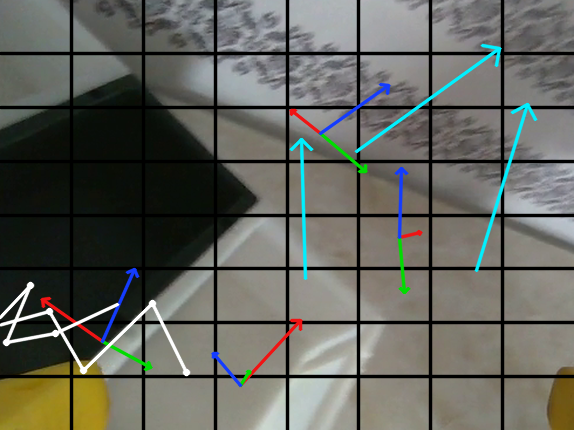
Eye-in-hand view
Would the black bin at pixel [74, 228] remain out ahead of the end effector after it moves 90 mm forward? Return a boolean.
true
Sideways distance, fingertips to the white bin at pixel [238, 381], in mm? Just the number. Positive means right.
-63
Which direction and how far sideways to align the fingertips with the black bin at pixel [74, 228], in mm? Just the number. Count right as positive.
-168
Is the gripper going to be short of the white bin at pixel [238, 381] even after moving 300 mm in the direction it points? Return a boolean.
false
